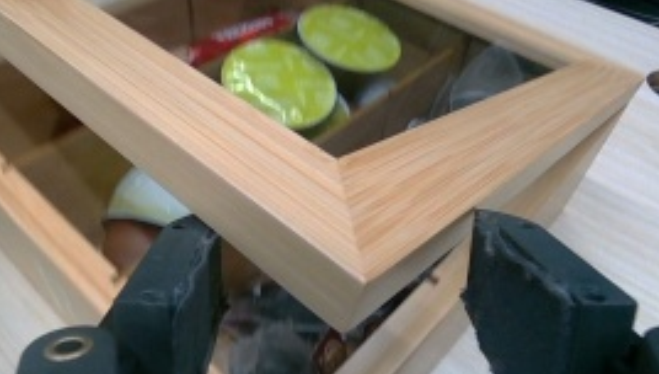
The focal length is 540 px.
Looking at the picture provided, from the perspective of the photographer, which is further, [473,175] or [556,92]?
[556,92]

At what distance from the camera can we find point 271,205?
0.286 feet

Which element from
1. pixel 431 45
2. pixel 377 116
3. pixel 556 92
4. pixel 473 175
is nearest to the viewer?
pixel 473 175

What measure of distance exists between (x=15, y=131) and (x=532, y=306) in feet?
0.853

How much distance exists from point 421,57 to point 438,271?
6.26 inches

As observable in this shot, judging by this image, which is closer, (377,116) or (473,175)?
(473,175)

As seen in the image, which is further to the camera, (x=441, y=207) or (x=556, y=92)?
(x=556, y=92)

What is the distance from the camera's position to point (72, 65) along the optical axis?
0.363 ft

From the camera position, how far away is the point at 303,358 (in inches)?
7.08

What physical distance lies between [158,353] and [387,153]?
2.73 inches

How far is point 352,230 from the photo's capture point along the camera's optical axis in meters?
0.088

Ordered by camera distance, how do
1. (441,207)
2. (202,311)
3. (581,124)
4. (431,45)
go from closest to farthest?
1. (202,311)
2. (441,207)
3. (581,124)
4. (431,45)

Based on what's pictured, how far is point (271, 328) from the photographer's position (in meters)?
0.186

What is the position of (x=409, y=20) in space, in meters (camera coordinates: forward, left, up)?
(0.296, -0.043, 0.089)

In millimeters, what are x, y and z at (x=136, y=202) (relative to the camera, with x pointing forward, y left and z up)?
(211, 78, -6)

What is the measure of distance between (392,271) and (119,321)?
42 millimetres

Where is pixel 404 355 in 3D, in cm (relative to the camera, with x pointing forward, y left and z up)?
(15.1, -2.1, -4.8)

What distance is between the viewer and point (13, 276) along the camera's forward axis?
0.787 ft

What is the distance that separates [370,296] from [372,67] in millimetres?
192

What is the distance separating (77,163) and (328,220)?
15.9 centimetres

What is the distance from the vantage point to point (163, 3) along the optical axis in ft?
0.948

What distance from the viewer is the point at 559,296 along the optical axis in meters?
0.071

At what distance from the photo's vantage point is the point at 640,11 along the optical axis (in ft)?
6.156
